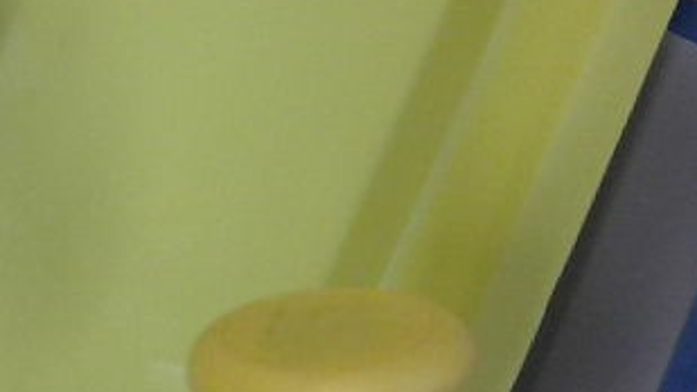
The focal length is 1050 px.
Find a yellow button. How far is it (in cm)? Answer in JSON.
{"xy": [325, 368], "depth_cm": 14.8}
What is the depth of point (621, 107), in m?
0.221
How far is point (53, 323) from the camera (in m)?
0.230
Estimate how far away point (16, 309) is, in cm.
22.8
